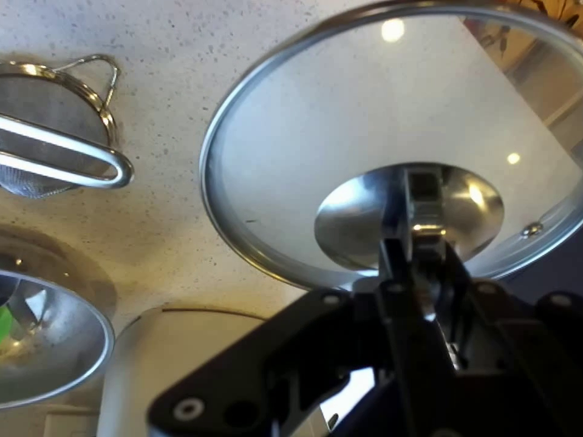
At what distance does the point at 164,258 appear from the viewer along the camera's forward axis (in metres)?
0.45

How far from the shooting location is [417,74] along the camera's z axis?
0.14 meters

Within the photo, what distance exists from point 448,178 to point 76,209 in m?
0.32

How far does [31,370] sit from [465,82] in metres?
0.44

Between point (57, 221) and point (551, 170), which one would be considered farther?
point (57, 221)

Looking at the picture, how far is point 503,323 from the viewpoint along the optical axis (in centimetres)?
10.0

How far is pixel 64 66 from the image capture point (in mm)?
305

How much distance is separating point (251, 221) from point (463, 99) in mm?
95

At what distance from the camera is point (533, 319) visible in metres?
0.10

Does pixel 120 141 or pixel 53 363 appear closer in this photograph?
pixel 120 141

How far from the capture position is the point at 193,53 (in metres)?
0.32

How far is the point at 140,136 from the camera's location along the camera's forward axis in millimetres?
351

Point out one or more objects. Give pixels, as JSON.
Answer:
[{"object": "steel-rimmed glass lid", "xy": [408, 133]}]

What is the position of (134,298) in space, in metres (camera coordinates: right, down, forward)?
(-0.161, 0.084, 0.478)

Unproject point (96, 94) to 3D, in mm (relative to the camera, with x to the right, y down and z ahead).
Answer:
(-134, -86, 322)

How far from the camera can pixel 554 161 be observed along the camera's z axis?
0.16 metres

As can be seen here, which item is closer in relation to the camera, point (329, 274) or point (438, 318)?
point (438, 318)

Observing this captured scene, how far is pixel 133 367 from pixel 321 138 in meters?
0.38
